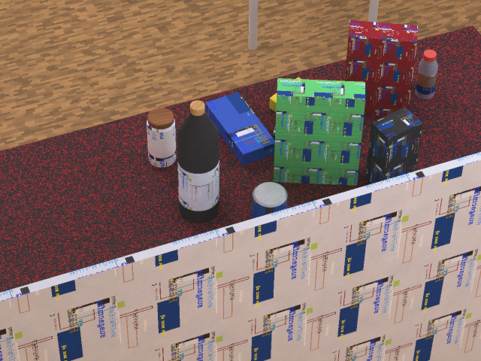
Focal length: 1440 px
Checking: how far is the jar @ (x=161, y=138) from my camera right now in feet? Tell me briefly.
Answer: Maybe 10.5 feet.
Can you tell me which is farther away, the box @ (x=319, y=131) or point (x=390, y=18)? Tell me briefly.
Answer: It's point (x=390, y=18).
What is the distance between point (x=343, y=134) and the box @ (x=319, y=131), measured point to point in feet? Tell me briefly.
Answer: Roughly 0.2 feet.
